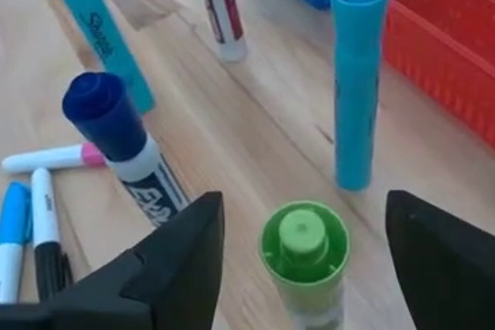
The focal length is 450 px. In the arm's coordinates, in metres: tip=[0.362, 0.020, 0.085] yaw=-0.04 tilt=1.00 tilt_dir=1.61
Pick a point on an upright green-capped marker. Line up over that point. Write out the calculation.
Upright green-capped marker: at (304, 272)
Where the gripper would land: (317, 314)
Error right in the picture ≈ 0.000 m
Error up in the picture ≈ -0.021 m, ignoring height (the point only appears above the landing spot because of the viewpoint)
Picture right, in the arm's axes = (cos(yaw), sin(yaw)) = (cos(-0.04), sin(-0.04)) = (0.999, -0.040)
Picture up, in the arm's axes = (-sin(yaw), cos(yaw)) = (0.040, 0.999)
Move = error right × picture right + error up × picture up = 0.000 × (0.999, -0.040) + (-0.021) × (0.040, 0.999) = (-0.001, -0.021) m
Goal = tip + move = (0.362, 0.020) + (-0.001, -0.021) = (0.361, -0.001) m
Distance to move = √((-0.001)² + (-0.021)²) = 0.021 m
Lined up already (within 0.02 m)? 0.021 ≥ 0.02, so no
